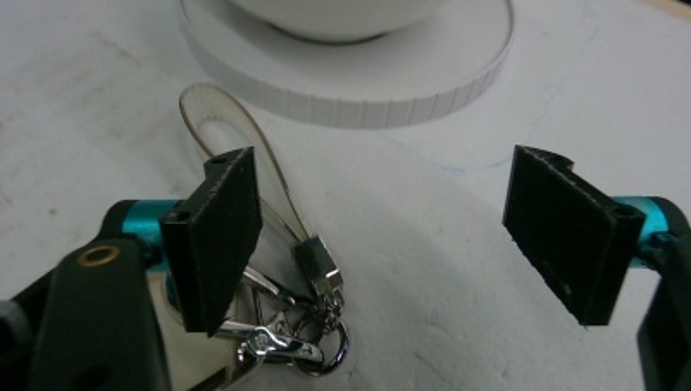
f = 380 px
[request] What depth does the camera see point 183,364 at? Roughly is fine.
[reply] 4 inches
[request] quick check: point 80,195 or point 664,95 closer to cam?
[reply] point 80,195
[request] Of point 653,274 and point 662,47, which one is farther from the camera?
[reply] point 662,47
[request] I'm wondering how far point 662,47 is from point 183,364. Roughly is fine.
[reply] 11 inches
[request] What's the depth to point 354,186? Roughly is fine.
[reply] 6 inches
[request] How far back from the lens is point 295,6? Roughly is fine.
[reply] 5 inches
